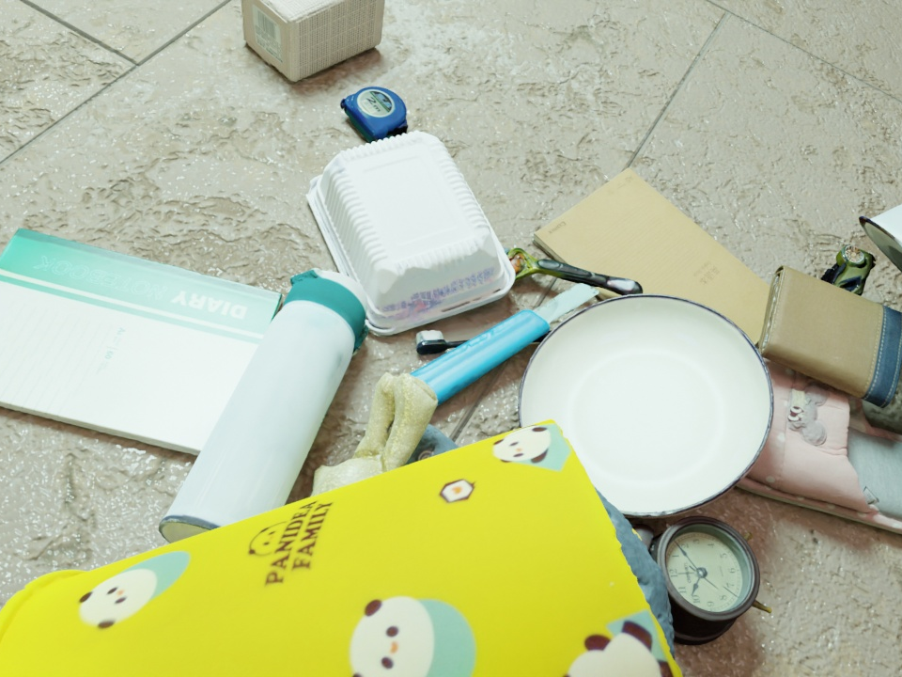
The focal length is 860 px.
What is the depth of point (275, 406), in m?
0.573
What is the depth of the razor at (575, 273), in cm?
75.1
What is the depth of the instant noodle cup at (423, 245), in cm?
72.1
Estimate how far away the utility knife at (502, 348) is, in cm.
69.2
